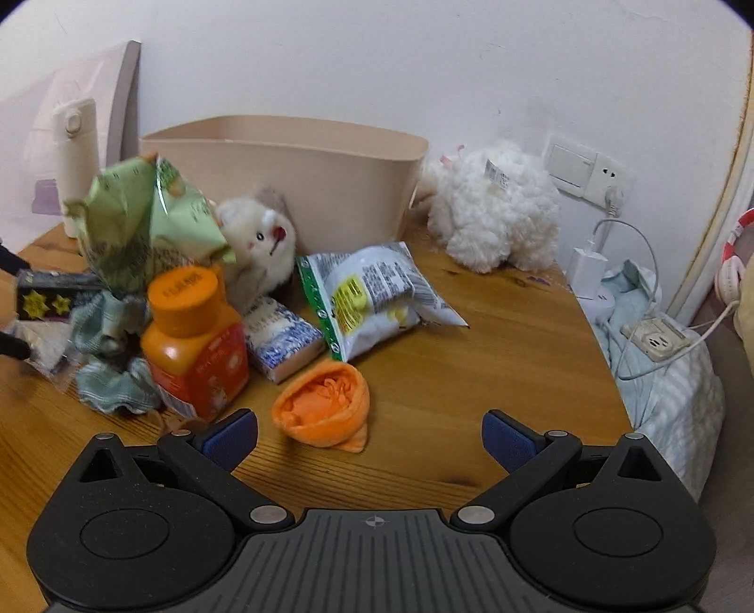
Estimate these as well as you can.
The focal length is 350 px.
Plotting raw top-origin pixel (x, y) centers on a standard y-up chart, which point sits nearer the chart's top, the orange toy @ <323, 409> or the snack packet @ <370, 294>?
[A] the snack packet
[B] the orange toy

B

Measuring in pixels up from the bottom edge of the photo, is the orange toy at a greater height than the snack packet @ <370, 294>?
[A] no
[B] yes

A

